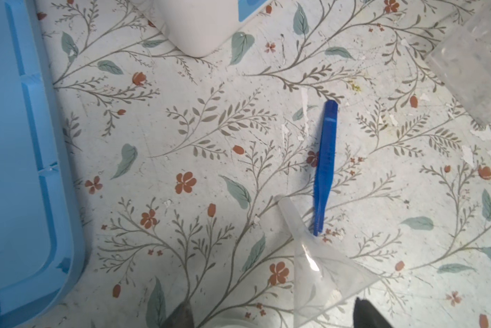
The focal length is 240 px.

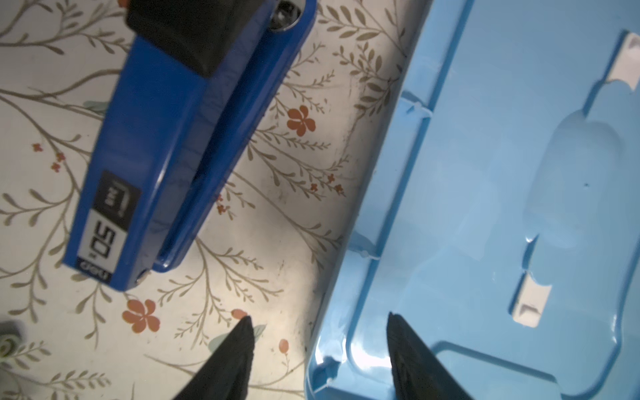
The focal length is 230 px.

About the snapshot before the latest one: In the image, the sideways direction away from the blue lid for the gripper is right.
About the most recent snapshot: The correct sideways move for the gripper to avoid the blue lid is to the left.
